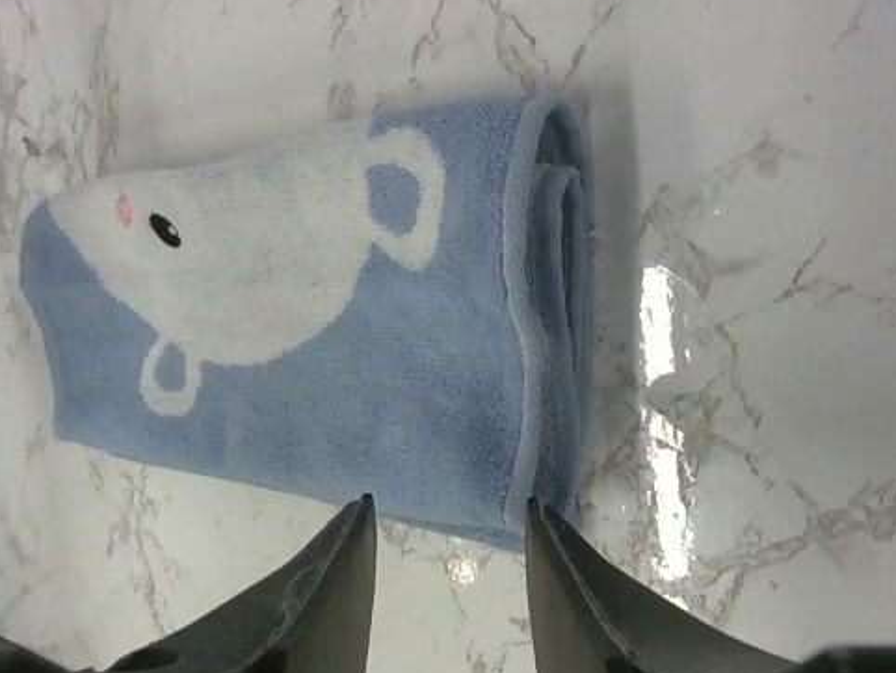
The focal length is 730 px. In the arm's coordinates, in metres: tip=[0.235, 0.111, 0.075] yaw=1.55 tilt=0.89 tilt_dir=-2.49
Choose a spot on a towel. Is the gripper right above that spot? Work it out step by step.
Towel: pixel (335, 315)
Where the gripper would land: (565, 465)
Error right in the image ≈ -0.077 m
Error up in the image ≈ 0.036 m
Image right, in the arm's axes = (cos(yaw), sin(yaw)) = (cos(1.55), sin(1.55)) = (0.021, 1.000)
Image up, in the arm's axes = (-sin(yaw), cos(yaw)) = (-1.000, 0.021)
Move = error right × image right + error up × image up = -0.077 × (0.021, 1.000) + 0.036 × (-1.000, 0.021) = (-0.038, -0.076) m
Goal = tip + move = (0.235, 0.111) + (-0.038, -0.076) = (0.197, 0.035) m
Distance to move = √((-0.038)² + (-0.076)²) = 0.085 m
Lined up (within 0.02 m)? 0.085 ≥ 0.02, so no
